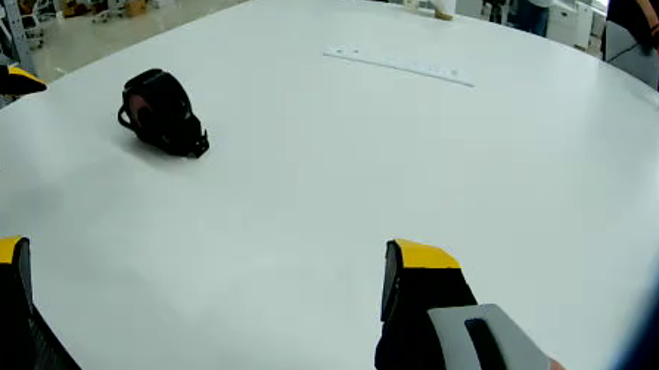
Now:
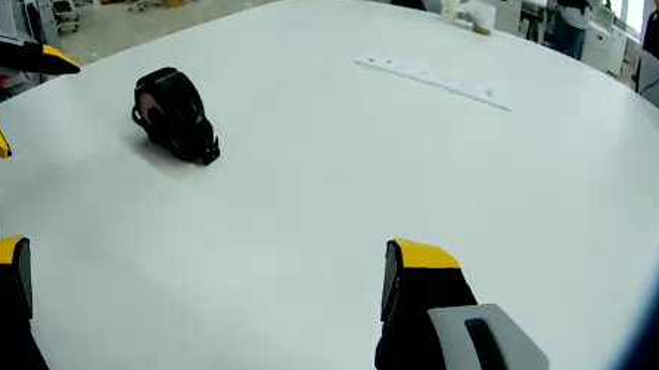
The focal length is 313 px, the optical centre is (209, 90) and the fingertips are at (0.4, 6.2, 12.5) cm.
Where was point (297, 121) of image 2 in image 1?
[277, 112]
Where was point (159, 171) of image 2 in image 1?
[152, 170]
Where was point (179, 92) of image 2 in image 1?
[167, 90]
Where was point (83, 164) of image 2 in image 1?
[74, 171]
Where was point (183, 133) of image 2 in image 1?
[173, 130]
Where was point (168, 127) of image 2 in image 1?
[158, 125]
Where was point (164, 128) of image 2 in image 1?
[153, 128]
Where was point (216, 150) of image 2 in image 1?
[205, 142]
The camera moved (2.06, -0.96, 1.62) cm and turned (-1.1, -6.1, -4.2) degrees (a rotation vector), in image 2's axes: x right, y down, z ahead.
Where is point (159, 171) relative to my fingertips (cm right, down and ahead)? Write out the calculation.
In image 1: (152, 170)
Lens distortion: small
Corrected for the turn = (152, 170) rotated by (1.1, 6.1, 4.2) degrees = (181, 159)
Shift in x = 181 − 159 = 22 px
Pixels from centre = 181 − 209 = -28 px
Depth = (focal length × move right − pixels from centre × move ahead) / shift = (313 × 2.06 − (-28) × 1.62) / 22 = (644.78 − (-45.36)) / 22 = 690.14 / 22 = 31.4 cm
Right of the camera ≈ -5.2 cm
Down from the camera ≈ 8.4 cm
From the fingertips = (right, down, depth) − fingertips = (-5.2, 8.4, 31.4) − (0.4, 6.2, 12.5) = (-5.6, 2.2, 18.9) cm
Would the fingertips close on that exact spot? no
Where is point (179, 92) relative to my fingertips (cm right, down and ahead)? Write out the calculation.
In image 1: (167, 90)
Lens distortion: small
Corrected for the turn = (167, 90) rotated by (1.1, 6.1, 4.2) degrees = (201, 82)
Shift in x = 201 − 179 = 22 px
Pixels from centre = 201 − 209 = -8 px
Depth = (focal length × move right − pixels from centre × move ahead) / shift = (313 × 2.06 − (-8) × 1.62) / 22 = (644.78 − (-12.96)) / 22 = 657.74 / 22 = 29.9 cm
Right of the camera = (x − centre x) × depth / focal length = (179 − 209) × 29.9 / 313 = -2.9 cm
Down from the camera = (y − centre y) × depth / focal length = (92 − 90) × 29.9 / 313 = 0.2 cm
From the fingertips = (right, down, depth) − fingertips = (-2.9, 0.2, 29.9) − (0.4, 6.2, 12.5) = (-3.3, -6.0, 17.4) cm
Would the fingertips close on that exact spot? no
